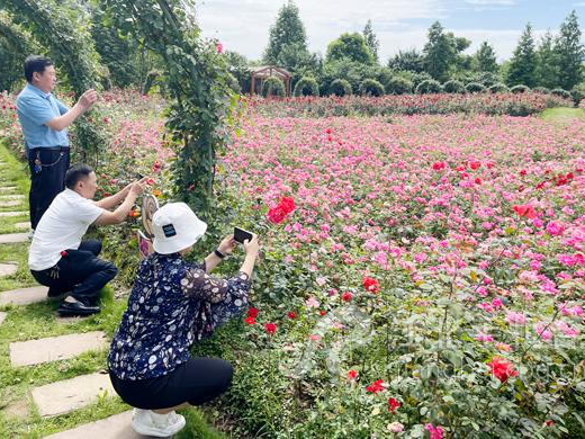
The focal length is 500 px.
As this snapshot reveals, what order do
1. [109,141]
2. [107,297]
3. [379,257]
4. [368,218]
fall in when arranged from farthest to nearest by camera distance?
[109,141]
[368,218]
[107,297]
[379,257]

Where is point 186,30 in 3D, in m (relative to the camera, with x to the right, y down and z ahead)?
(-0.67, -1.18, 3.13)

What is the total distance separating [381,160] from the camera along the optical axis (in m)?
6.54

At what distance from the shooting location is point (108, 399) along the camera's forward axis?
2568 millimetres

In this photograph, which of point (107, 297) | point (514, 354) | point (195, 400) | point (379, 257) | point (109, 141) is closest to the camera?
point (514, 354)

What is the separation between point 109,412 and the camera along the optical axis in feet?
8.09

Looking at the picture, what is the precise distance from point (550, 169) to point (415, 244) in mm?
2963

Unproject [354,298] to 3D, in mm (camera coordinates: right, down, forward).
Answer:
(341, 434, 2735)

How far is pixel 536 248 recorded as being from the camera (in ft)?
10.8

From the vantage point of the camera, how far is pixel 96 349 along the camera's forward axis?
299 centimetres

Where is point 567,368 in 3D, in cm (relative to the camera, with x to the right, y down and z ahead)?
(112, 61, 204)

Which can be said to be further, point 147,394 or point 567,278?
point 567,278

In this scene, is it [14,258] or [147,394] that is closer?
[147,394]

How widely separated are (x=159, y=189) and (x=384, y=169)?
2813mm

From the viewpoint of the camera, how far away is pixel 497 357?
1.75m

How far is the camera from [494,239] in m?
2.97

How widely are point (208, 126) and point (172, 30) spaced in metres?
0.62

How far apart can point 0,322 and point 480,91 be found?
21.3m

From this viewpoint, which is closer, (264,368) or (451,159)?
(264,368)

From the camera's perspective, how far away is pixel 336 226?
4.04 m

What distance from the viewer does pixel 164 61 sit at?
3203 millimetres

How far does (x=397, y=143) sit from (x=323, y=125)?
10.7 feet

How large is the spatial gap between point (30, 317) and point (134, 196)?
1083 mm
